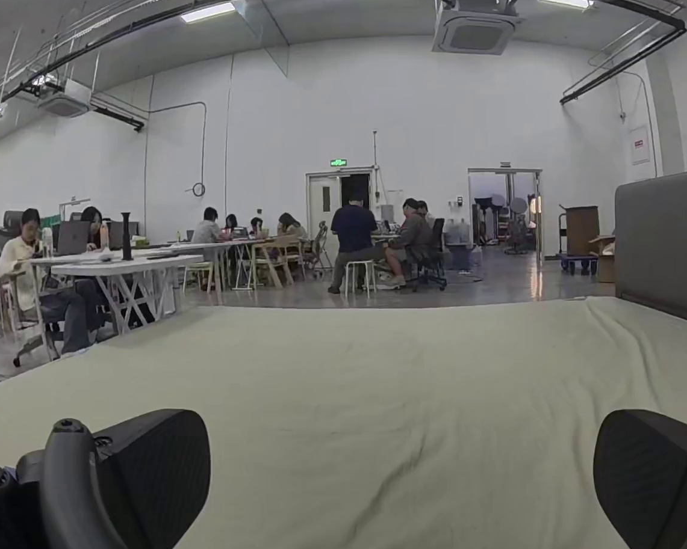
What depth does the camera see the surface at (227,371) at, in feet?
About 2.7 feet
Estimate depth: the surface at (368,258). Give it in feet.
About 13.9 feet
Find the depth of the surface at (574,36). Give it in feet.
About 17.3 feet
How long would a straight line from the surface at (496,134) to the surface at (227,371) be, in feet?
About 24.6 feet
